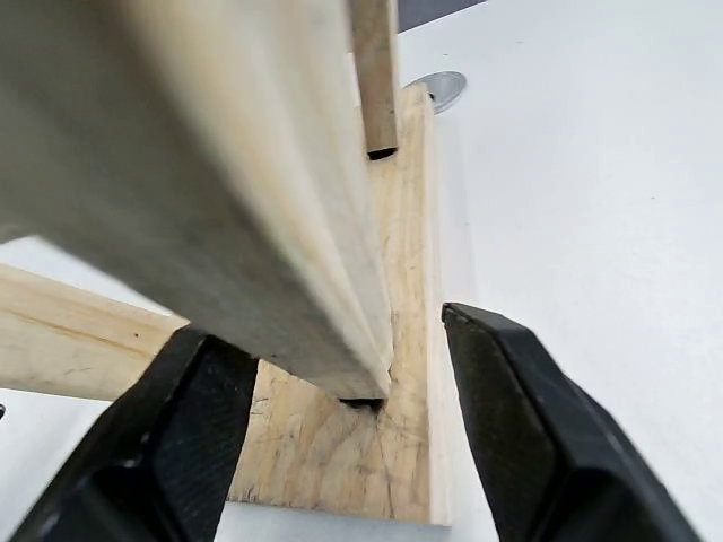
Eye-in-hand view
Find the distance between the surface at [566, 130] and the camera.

19.6 cm.

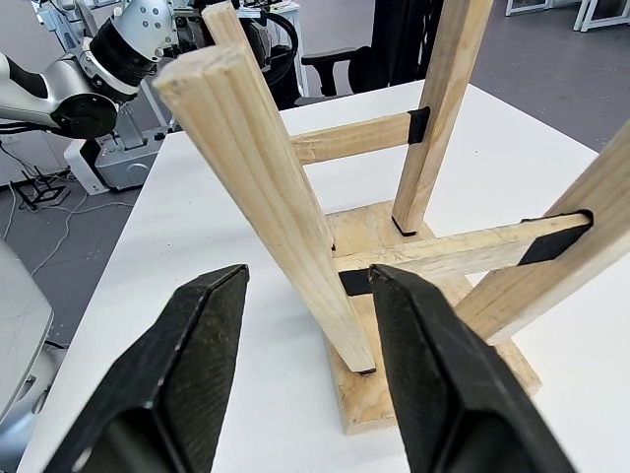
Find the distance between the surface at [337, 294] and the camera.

13.9 cm.

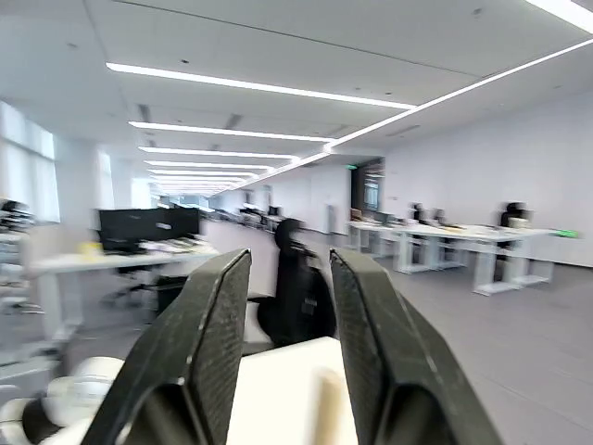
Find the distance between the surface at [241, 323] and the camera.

8.4 cm.

